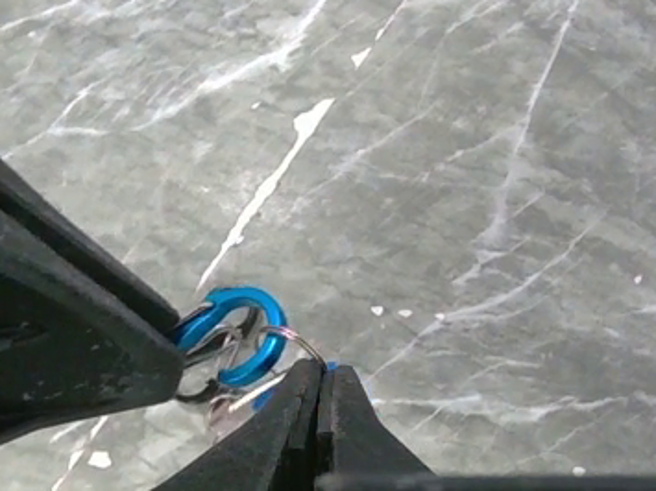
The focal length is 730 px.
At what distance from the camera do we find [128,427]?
28.2cm

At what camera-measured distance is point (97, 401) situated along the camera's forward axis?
142mm

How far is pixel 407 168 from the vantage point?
301 millimetres

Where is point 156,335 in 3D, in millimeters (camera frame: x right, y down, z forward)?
(-34, 18, 143)

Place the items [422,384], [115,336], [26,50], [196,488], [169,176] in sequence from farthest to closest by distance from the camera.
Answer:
[26,50] → [169,176] → [422,384] → [115,336] → [196,488]

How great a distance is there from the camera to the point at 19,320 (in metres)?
0.12

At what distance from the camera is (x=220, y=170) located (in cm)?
31.8

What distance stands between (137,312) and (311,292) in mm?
145

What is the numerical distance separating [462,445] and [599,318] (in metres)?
0.07

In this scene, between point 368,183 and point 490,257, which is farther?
point 368,183

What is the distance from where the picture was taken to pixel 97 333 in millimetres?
130

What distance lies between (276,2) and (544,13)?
12.2cm

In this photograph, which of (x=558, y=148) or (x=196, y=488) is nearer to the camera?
(x=196, y=488)

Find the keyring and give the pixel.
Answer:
(230, 305)

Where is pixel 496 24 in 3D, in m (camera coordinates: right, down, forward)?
(0.073, -0.096, 0.319)

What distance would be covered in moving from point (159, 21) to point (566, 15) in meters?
0.19

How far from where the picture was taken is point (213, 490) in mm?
81

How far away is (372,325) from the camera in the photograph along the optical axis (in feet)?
0.91
